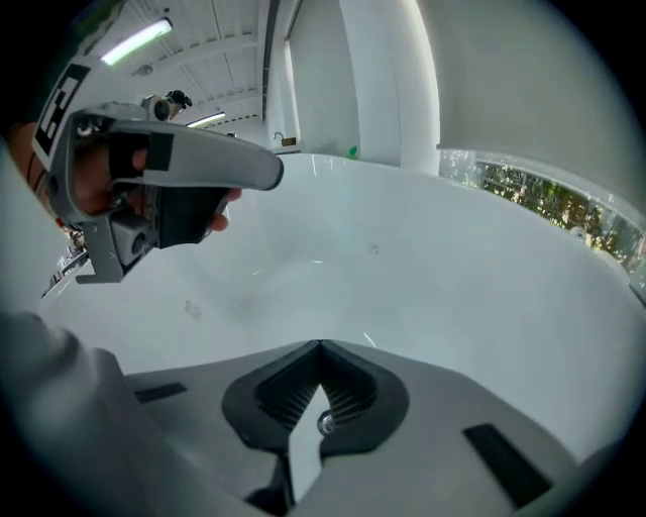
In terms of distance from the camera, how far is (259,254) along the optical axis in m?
0.666

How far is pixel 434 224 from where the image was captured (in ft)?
0.677

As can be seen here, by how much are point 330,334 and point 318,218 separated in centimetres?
45.0

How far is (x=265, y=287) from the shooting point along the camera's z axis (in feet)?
2.046

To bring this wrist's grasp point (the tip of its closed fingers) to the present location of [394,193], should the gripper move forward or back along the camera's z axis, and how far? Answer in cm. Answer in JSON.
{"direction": "forward", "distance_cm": 18.2}

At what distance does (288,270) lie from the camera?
27.55 inches

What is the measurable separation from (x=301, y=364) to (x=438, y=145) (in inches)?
23.09

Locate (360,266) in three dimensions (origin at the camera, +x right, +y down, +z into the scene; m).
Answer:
(0.115, 0.013, 0.463)

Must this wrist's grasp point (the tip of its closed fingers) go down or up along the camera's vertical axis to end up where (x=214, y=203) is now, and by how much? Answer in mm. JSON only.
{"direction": "up", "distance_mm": 96}

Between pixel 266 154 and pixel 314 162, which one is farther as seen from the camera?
pixel 314 162

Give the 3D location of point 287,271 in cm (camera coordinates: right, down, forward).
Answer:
(-16.8, 4.2, 69.4)

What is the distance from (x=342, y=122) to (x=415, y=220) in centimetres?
89.5

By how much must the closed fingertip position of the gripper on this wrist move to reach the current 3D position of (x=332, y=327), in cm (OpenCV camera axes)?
(3.6, 16.1, 36.8)

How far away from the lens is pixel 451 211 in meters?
0.174

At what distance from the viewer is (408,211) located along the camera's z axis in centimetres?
25.9

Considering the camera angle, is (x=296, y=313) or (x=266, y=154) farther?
(x=296, y=313)

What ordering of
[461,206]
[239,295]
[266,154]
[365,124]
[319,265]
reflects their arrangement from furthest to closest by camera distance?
[319,265] → [239,295] → [365,124] → [461,206] → [266,154]

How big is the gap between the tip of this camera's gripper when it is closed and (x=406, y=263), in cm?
24.7

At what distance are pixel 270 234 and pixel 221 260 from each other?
24.0 centimetres

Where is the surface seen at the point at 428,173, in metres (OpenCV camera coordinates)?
(0.318, -0.270, 0.372)

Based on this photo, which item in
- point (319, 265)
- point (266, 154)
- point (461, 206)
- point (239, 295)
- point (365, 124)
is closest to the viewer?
point (266, 154)

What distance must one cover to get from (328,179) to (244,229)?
0.404 meters

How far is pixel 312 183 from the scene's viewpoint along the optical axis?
1.966ft

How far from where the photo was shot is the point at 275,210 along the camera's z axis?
25.87 inches

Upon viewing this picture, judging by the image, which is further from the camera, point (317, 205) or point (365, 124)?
point (317, 205)

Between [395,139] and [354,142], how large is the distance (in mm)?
496

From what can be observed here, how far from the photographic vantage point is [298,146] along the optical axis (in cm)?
97.4
